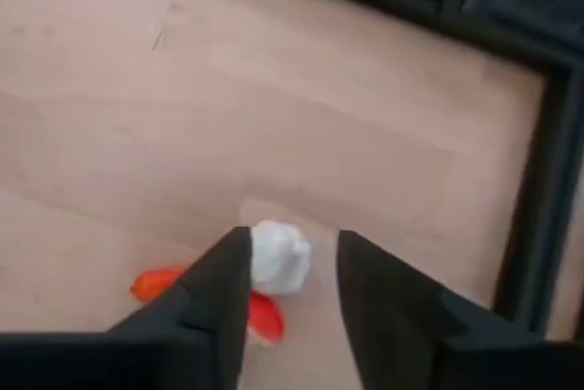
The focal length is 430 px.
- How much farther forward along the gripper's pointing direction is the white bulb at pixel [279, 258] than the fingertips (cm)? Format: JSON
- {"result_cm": 8.0}
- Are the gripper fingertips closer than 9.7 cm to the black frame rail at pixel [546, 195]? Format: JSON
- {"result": false}
